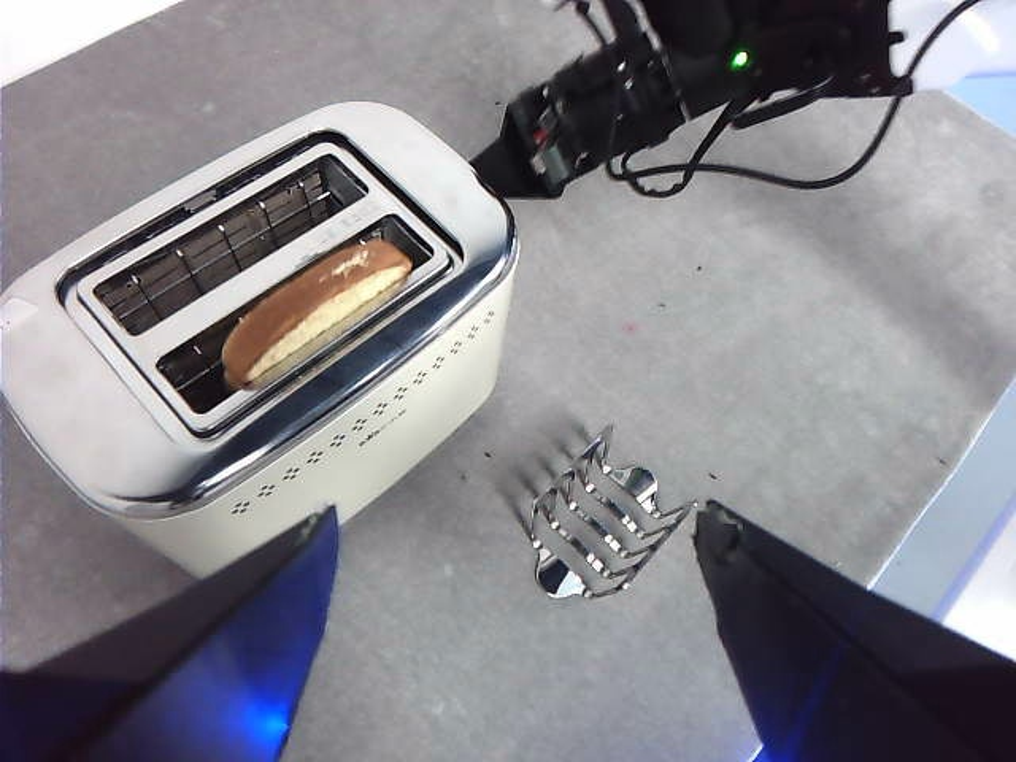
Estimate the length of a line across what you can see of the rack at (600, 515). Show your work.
True size ≈ 11.5 cm
Opposite edges: (541, 588), (644, 469)
Size in pixels = √((644 − 541)² + (588 − 469)²) = 157 px
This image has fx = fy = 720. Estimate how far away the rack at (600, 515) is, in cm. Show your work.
Distance from the camera = focal length × true size ÷ size in pixels = 720 × 11.5 ÷ 157 = 52.7 cm
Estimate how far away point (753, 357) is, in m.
0.579
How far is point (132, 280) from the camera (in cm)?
36.3
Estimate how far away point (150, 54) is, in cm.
64.9
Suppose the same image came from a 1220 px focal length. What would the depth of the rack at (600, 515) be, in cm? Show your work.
Distance from the camera = focal length × true size ÷ size in pixels = 1220 × 11.5 ÷ 157 = 89.4 cm
